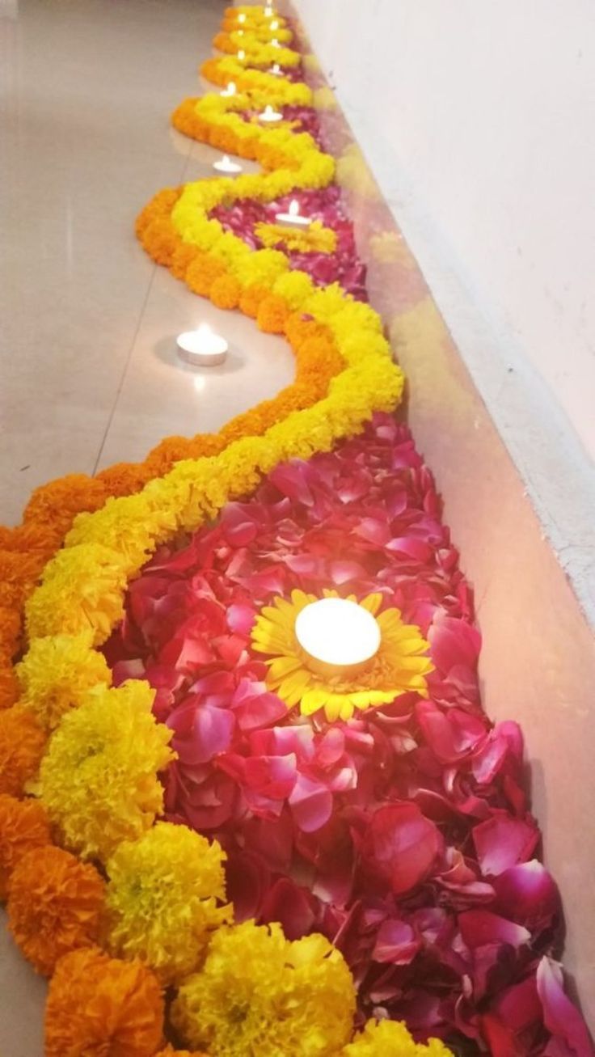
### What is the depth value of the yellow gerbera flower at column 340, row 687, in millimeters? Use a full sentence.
Relative to the camera, the yellow gerbera flower at column 340, row 687 sits at a depth of 596 millimeters.

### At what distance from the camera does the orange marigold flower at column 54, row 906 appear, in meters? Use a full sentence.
Relative to the camera, the orange marigold flower at column 54, row 906 sits at a depth of 0.50 meters.

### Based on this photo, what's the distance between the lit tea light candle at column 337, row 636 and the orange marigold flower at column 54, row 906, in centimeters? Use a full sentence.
The orange marigold flower at column 54, row 906 lies at a distance from the lit tea light candle at column 337, row 636 of about 17 centimeters.

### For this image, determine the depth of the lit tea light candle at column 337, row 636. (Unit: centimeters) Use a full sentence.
The z-distance from the camera to the lit tea light candle at column 337, row 636 is 61 centimeters.

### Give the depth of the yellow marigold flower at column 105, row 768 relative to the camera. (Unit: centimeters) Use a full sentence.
From the lens, the yellow marigold flower at column 105, row 768 is about 53 centimeters away.

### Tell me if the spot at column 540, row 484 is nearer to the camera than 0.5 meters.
No.

